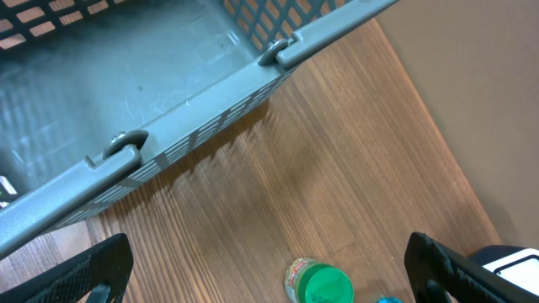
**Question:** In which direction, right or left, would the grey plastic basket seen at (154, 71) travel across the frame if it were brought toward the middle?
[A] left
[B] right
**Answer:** B

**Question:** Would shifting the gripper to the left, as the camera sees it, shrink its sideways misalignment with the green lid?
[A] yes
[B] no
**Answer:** B

